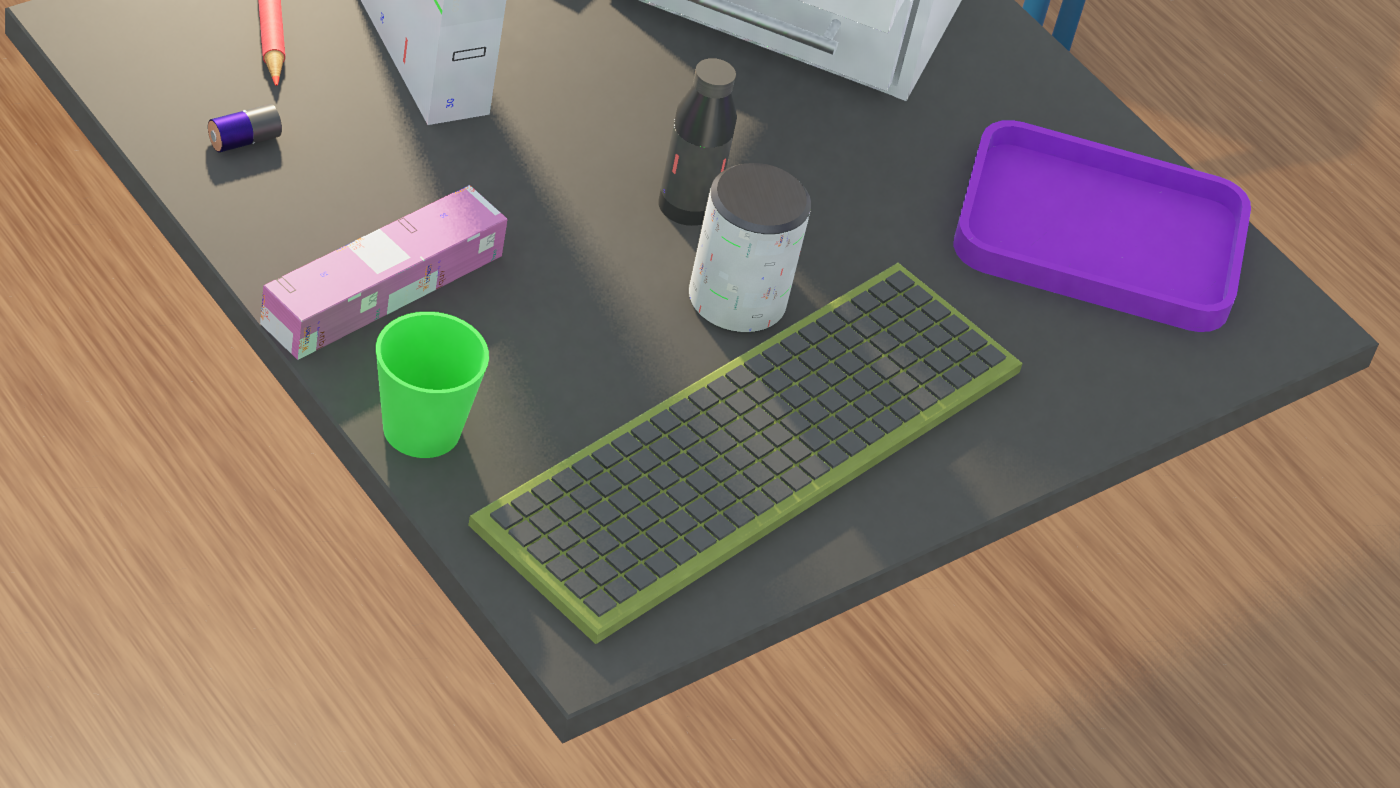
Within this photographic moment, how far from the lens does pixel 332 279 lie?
2.264 meters

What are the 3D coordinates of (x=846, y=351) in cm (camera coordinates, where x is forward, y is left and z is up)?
(233.3, -10.8, 3.1)

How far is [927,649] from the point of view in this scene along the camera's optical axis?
3.330 meters

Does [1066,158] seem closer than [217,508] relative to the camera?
Yes

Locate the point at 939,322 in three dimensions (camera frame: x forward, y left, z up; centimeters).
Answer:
(237.1, -17.9, 5.3)

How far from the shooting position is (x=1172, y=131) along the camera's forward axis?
398.4cm

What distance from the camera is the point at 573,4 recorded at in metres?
2.582

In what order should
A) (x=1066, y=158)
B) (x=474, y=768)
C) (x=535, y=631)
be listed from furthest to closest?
(x=474, y=768)
(x=1066, y=158)
(x=535, y=631)

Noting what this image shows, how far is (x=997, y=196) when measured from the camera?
8.190 feet

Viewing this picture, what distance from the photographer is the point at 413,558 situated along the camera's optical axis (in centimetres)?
330.5

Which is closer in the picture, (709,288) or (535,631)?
(535,631)

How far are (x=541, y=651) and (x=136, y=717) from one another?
3.618 feet

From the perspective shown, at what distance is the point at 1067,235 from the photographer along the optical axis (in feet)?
8.128

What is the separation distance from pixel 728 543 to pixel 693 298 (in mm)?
242

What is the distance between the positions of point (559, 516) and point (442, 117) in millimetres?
420

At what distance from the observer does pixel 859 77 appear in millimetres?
2551

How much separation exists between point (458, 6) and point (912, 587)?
120.0 centimetres
